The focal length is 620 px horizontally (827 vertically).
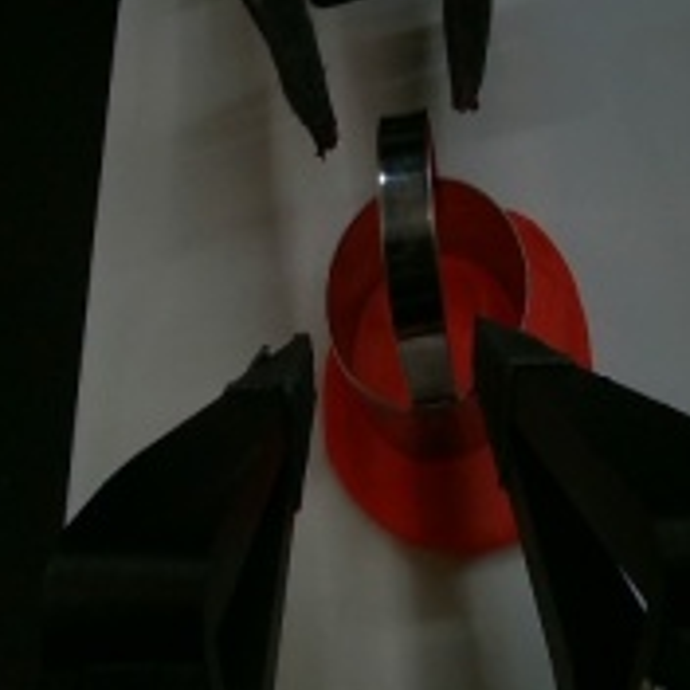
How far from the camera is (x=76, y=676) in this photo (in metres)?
0.07

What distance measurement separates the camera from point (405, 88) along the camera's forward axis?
0.24 metres

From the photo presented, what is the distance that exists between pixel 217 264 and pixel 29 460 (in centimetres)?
8.3

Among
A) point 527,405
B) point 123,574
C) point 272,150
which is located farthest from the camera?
point 272,150

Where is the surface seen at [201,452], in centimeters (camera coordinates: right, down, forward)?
(-2.1, 1.2, 9.3)

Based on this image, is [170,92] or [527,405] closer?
[527,405]

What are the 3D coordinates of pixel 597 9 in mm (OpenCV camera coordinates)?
(98, -97, 227)

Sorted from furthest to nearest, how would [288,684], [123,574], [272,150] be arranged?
[272,150] → [288,684] → [123,574]

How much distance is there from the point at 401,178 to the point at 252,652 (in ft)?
0.23

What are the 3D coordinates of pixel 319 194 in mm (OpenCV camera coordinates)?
(-9, -43, 228)

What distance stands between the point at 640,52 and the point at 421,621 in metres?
0.17

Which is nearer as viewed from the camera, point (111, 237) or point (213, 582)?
point (213, 582)

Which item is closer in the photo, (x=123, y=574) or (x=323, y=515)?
(x=123, y=574)

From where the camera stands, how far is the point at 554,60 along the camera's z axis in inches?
8.82

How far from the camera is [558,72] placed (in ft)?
0.73

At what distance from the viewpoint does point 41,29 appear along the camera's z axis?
0.994 feet

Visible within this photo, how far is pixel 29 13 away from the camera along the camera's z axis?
0.31m

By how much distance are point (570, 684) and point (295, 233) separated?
152 mm

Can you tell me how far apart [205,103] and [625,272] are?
0.571 feet

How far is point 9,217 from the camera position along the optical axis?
262mm

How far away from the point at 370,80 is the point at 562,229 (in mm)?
91

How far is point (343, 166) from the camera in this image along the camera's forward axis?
23.0 cm

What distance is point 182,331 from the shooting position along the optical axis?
0.729 ft
